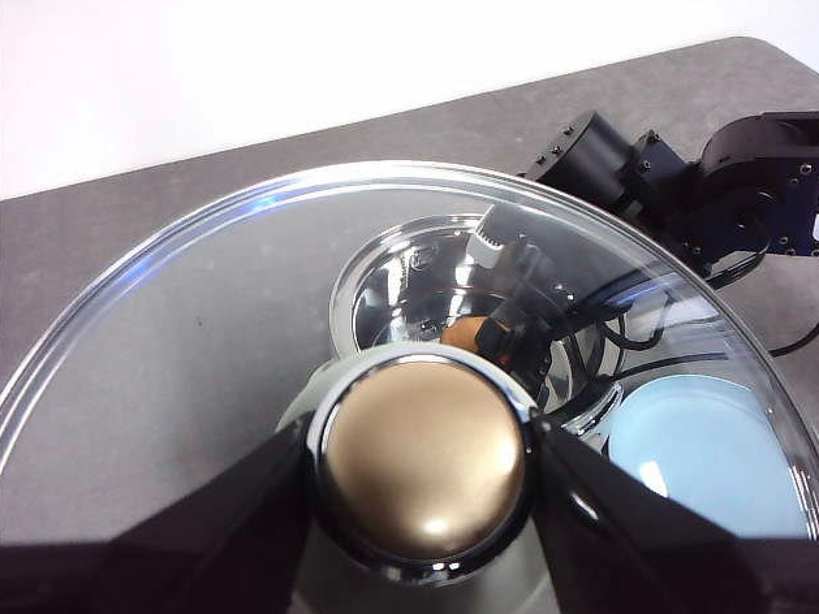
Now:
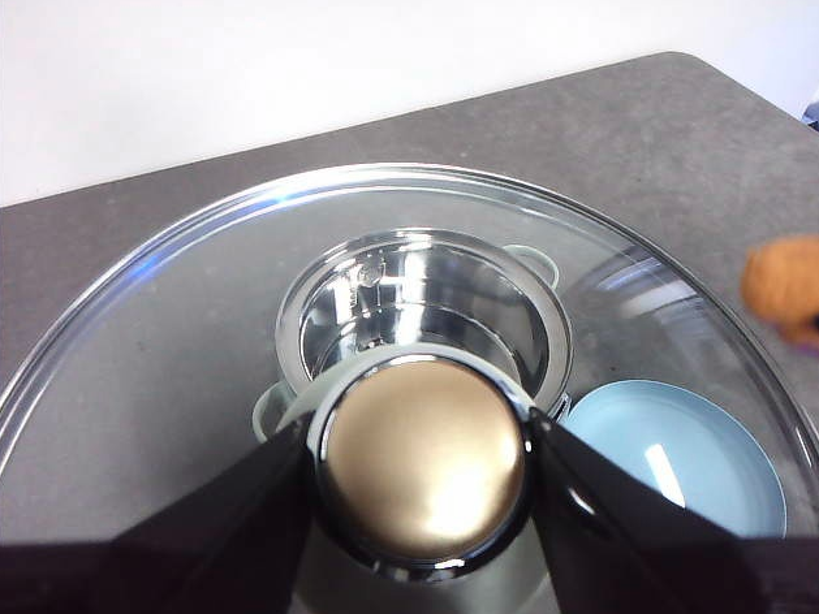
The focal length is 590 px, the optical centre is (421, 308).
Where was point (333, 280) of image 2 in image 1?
[387, 261]
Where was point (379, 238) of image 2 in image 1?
[434, 222]
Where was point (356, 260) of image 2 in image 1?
[410, 243]
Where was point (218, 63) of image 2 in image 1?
[279, 45]
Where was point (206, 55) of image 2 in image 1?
[268, 37]
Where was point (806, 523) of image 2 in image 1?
out of view
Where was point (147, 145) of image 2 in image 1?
[209, 126]
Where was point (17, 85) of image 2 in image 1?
[88, 65]
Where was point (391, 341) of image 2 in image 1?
[441, 324]
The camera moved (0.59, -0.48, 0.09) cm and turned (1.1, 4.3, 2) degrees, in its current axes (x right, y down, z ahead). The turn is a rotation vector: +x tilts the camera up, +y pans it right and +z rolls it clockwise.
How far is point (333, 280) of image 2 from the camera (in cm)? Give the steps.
Match in image 1: (387, 261)
Lens distortion: small
Without the rotation = (387, 261) rotated by (-1.1, -4.3, -2) degrees = (341, 274)
Parallax in x = 341 - 333 = 8 px, too small to triangulate
Depth by eye ≈ 51.1 cm
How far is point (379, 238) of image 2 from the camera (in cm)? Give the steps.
Match in image 1: (434, 222)
Lens distortion: small
Without the rotation = (434, 222) rotated by (-1.1, -4.3, -2) degrees = (387, 234)
Parallax in x = 387 - 379 = 8 px, too small to triangulate
Depth by eye ≈ 53.7 cm
